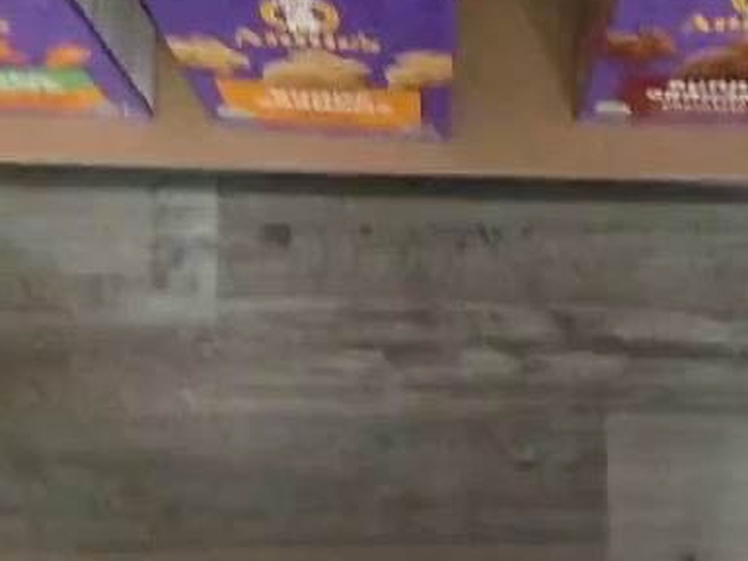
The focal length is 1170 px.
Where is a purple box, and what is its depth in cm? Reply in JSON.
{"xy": [304, 8], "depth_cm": 51.9}
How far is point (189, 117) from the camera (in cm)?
68.3
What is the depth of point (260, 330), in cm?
74.1
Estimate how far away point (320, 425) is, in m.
0.737
